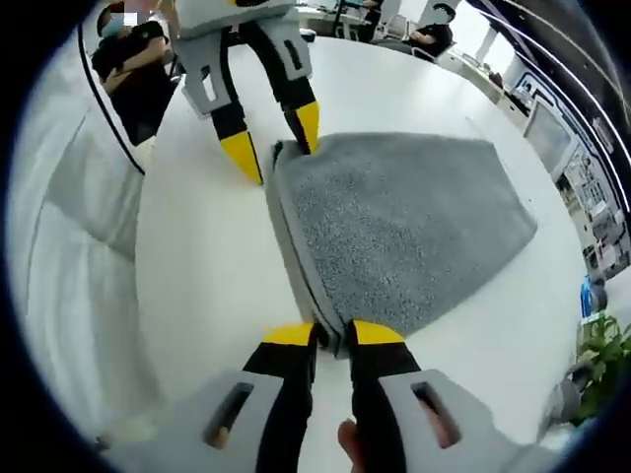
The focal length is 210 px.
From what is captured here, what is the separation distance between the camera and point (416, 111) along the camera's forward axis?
0.904 ft

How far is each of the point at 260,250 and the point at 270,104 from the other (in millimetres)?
180

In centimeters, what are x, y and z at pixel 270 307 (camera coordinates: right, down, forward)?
(-3.4, 4.8, 11.9)

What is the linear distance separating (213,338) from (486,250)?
24.4 cm

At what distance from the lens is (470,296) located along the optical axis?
147 millimetres

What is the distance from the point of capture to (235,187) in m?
0.151

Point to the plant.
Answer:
(603,355)

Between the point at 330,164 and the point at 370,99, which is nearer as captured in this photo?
the point at 330,164

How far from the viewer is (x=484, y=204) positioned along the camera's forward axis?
194 mm

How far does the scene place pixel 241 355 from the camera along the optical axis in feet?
0.335

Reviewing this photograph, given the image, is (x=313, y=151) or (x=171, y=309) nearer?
(x=171, y=309)

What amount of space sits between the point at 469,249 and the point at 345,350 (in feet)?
0.462

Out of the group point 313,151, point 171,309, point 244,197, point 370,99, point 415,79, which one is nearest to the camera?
point 171,309

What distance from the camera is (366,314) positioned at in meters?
0.124

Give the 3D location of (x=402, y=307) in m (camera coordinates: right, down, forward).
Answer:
(0.052, 0.053, 0.129)

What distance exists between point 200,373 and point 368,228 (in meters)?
0.154

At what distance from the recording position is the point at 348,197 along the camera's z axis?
15.7 centimetres

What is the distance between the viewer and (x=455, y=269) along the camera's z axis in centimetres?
14.8
